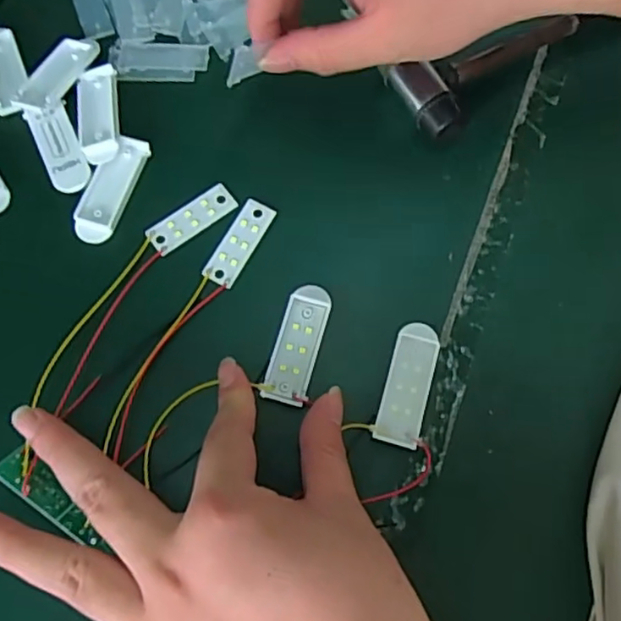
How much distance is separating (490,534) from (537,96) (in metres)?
0.230

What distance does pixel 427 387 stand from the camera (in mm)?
283

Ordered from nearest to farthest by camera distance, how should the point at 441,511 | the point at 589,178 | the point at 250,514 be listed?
1. the point at 250,514
2. the point at 441,511
3. the point at 589,178

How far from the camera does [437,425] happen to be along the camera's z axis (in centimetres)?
28.0

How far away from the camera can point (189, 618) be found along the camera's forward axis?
203 mm

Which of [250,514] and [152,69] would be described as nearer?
[250,514]

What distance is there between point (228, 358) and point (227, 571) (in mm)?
106

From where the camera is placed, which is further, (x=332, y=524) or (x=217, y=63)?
(x=217, y=63)

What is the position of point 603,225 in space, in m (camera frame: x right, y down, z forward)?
(0.149, -0.043, 0.314)

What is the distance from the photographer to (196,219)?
310mm

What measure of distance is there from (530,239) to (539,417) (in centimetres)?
9.1

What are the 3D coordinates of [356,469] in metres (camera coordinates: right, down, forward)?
(0.020, 0.070, 0.272)

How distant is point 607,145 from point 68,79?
292 millimetres

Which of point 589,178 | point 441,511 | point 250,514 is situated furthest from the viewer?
point 589,178

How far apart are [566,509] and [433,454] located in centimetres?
6.0

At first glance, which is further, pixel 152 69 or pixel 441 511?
pixel 152 69

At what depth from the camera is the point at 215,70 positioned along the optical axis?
33.8 cm

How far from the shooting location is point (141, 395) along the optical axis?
28.1 cm

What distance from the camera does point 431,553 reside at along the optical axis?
0.263 meters

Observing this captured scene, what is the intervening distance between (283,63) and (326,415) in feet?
0.536

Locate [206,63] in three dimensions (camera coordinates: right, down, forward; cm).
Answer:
(-5.7, -13.5, 33.6)

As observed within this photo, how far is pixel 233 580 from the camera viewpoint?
19.8 centimetres

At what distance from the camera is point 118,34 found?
1.123 feet
